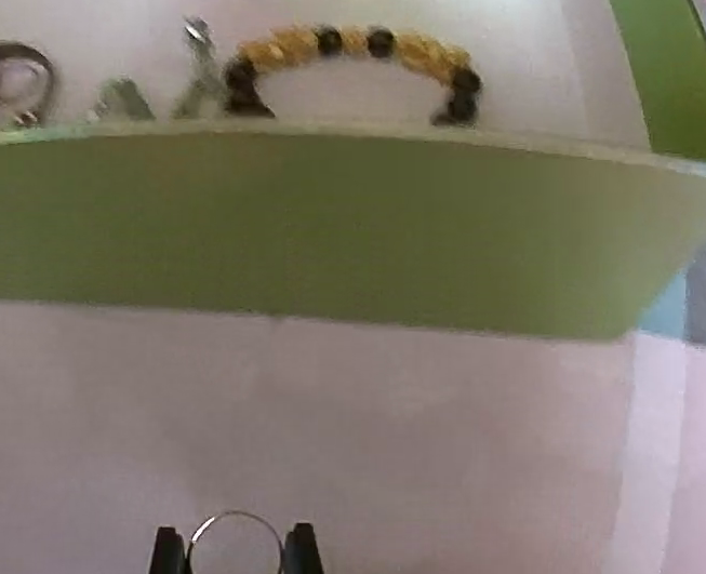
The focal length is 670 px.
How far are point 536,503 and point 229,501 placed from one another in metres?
0.073

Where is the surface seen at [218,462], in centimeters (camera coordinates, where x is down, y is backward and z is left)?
(4.1, -15.1, 3.1)

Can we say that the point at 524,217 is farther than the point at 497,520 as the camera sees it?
No

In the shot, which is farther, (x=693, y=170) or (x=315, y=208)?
(x=315, y=208)

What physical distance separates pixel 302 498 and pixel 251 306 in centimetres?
4.9

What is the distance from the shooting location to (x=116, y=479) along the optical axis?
0.149 metres

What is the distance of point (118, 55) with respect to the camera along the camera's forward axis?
21.4 centimetres

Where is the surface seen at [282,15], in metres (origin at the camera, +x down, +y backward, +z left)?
(-0.096, -0.220, 0.021)

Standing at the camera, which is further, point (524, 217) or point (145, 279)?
point (145, 279)

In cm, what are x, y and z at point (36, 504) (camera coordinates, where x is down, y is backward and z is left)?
(5.3, -14.6, 7.8)

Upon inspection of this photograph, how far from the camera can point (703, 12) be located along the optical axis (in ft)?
0.743

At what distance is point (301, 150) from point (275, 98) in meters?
0.102

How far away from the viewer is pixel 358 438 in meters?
0.155

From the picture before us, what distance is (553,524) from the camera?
0.476 ft

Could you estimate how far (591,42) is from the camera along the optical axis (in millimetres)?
191

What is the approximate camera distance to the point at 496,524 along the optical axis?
145mm

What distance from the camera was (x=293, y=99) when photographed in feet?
0.659

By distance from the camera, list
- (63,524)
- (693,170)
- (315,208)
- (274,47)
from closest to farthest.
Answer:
(693,170) < (315,208) < (63,524) < (274,47)

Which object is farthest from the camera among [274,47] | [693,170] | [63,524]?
[274,47]

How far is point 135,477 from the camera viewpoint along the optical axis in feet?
0.491

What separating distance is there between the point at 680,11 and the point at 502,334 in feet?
0.298

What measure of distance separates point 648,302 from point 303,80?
0.403 ft

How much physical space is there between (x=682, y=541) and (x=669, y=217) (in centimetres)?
8.2
